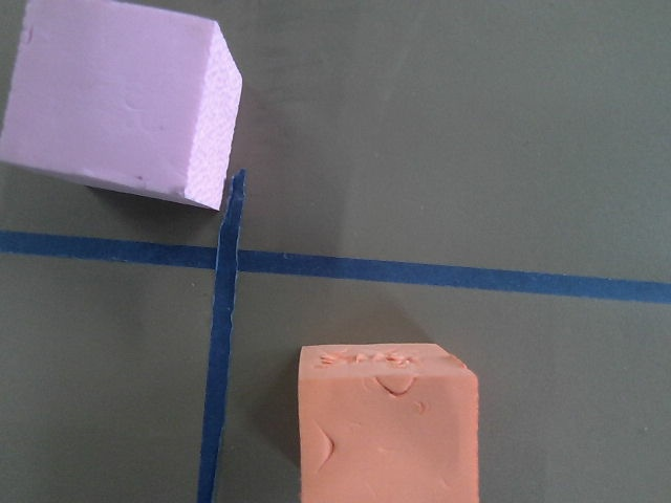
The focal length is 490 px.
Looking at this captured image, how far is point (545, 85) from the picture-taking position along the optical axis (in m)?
0.230

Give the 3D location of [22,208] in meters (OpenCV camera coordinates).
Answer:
(-0.141, -0.021, 0.218)

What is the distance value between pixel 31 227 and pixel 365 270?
5.99 inches

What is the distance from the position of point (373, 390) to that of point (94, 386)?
13.6 cm

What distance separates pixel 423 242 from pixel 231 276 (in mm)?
90

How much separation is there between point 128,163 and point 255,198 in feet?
0.229

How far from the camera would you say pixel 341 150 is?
8.88 inches

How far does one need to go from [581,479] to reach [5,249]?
0.950ft

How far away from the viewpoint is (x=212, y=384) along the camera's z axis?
0.224 metres

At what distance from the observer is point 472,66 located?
228mm

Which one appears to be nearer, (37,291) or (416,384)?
(416,384)

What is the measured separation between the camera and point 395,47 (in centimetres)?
22.6

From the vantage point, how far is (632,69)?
23.2 centimetres

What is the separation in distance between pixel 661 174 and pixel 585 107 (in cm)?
4.9

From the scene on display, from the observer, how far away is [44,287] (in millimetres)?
219

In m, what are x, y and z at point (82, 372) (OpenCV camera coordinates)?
(-0.115, 0.054, 0.221)

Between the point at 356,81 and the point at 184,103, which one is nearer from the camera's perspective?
the point at 184,103

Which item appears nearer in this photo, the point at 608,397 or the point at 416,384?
the point at 416,384

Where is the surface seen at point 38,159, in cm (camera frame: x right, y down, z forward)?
(-9.8, -3.1, 16.1)

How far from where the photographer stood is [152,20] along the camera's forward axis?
0.532 ft

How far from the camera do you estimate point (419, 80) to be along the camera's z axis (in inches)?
8.93
